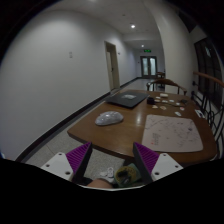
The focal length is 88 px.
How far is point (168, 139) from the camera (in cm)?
23.0
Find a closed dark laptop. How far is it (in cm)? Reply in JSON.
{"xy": [127, 100], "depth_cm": 54.3}
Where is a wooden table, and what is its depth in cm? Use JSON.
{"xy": [130, 135], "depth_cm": 28.2}
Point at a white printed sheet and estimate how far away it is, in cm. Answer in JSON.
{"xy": [172, 132], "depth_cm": 25.2}
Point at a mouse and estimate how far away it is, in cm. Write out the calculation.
Pixel: (109, 118)
Edge pixels: (96, 118), (123, 118)
Apparent span = 123 − 96 = 27 px
Actual span ≈ 11.6 cm
Distance = focal length × actual span ÷ apparent span = 88 × 11.6 ÷ 27 = 37.8 cm
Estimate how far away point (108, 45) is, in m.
2.876
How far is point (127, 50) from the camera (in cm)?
421.3
